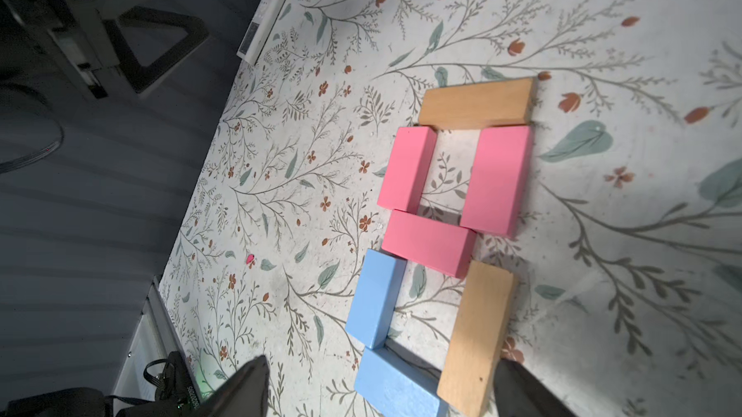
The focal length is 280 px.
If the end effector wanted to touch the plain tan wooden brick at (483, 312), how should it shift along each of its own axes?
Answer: right by 5.4 centimetres, then down by 2.4 centimetres, then forward by 5.3 centimetres
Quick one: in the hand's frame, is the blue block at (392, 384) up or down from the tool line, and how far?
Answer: down by 7.9 centimetres
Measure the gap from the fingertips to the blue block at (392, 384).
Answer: 9.5 centimetres
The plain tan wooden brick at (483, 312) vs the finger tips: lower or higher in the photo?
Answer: higher
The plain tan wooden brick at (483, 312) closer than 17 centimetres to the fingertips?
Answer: yes
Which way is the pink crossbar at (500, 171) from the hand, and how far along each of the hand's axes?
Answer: right by 6.6 centimetres, then up by 3.8 centimetres, then forward by 9.5 centimetres
